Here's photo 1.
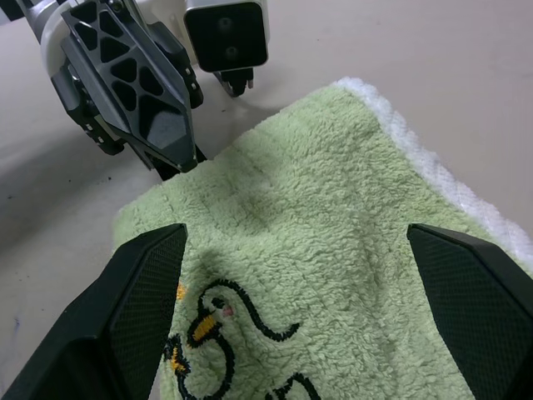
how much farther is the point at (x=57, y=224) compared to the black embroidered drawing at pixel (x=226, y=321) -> 95 mm
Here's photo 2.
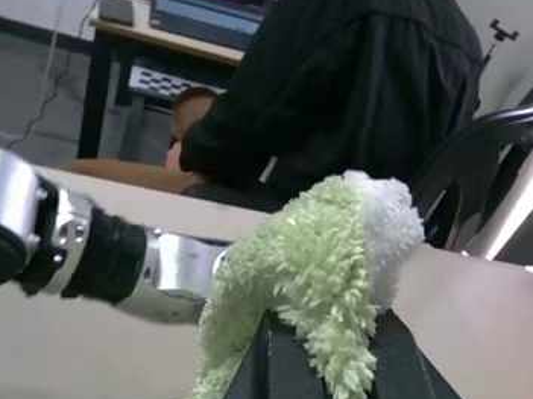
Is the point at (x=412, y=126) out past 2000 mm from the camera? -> no
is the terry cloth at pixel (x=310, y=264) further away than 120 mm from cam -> no
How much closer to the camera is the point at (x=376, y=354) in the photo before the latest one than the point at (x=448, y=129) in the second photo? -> 985 mm
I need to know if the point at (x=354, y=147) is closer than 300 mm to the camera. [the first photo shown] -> yes
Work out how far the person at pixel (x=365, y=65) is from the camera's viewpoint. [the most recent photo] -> 975 mm
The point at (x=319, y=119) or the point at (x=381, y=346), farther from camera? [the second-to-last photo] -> the point at (x=319, y=119)
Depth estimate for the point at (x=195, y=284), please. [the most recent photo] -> 386 mm
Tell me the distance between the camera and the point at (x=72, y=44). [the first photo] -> 127 mm
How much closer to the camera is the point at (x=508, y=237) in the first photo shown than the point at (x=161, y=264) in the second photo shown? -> 256 mm
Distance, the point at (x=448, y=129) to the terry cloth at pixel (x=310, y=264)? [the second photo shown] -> 1054 mm
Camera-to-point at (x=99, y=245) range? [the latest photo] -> 353 mm
